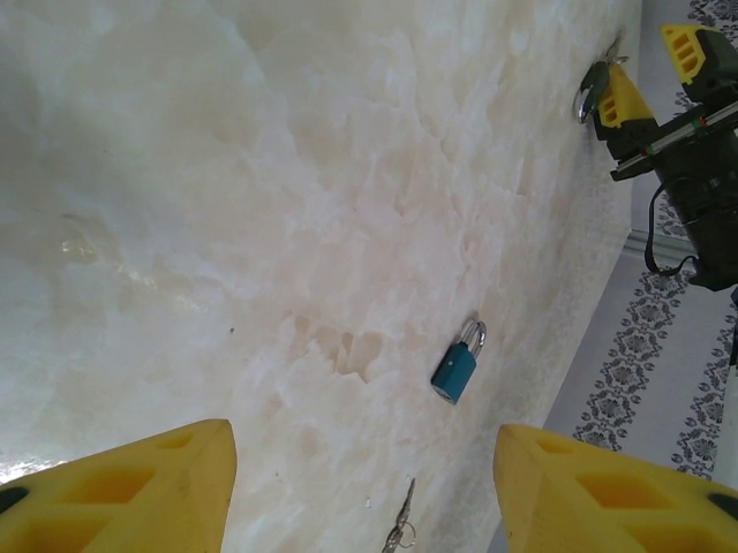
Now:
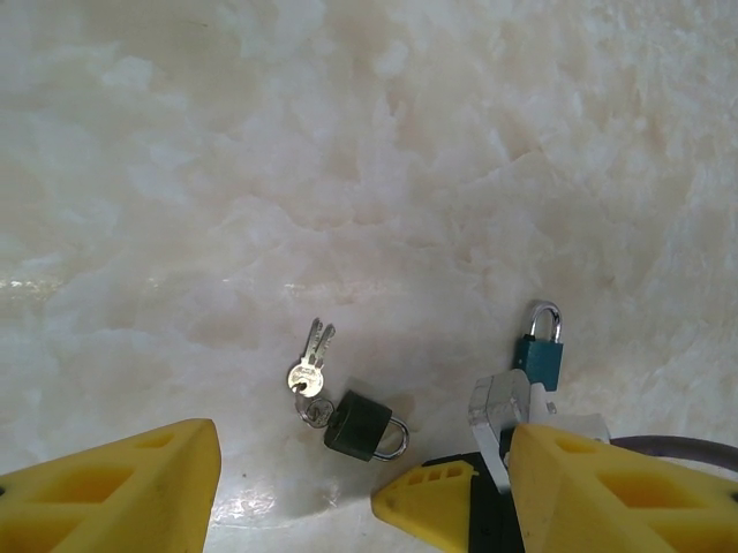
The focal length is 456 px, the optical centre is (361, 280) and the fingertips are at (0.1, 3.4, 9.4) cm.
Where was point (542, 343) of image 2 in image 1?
[469, 354]
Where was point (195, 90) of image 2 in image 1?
out of view
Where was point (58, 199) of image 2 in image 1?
out of view
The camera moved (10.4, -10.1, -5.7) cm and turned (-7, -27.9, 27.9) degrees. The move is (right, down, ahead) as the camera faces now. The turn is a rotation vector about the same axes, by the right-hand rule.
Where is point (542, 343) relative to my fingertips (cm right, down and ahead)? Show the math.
Match in image 1: (469, 354)
Lens distortion: small
Without the rotation = (469, 354) rotated by (7, 27.9, -27.9) degrees = (766, 171)
Disparity in x = 766 - 542 = 224 px
Pixels from centre = 766 - 361 = 405 px
Depth = (focal length * move right - pixels from centre * move ahead) / disparity = (456 * 10.4 - 405 * (-5.7)) / 224 = (4742.4 - (-2308.5)) / 224 = 7050.9 / 224 = 31.5 cm
Right of the camera = (x - centre x) * depth / focal length = (542 - 361) * 31.5 / 456 = 12.5 cm
Down from the camera = (y - centre y) * depth / focal length = (343 - 280) * 31.5 / 456 = 4.4 cm
Offset = (right, down, depth) - fingertips = (12.5, 4.4, 31.5) - (0.1, 3.4, 9.4) = (12.4, 1.0, 22.1) cm
Between the fingers? no
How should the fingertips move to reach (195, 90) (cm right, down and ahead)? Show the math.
Match in image 1: out of view, so can't triangulate
Depth by eye: about 20.4 cm
Right of the camera = (x - centre x) * depth / focal length = (195 - 361) * 20.4 / 456 = -7.4 cm
Down from the camera = (y - centre y) * depth / focal length = (90 - 280) * 20.4 / 456 = -8.5 cm
Offset = (right, down, depth) - fingertips = (-7.4, -8.5, 20.4) - (0.1, 3.4, 9.4) = (-7.5, -11.9, 11.0) cm
Between the fingers? no
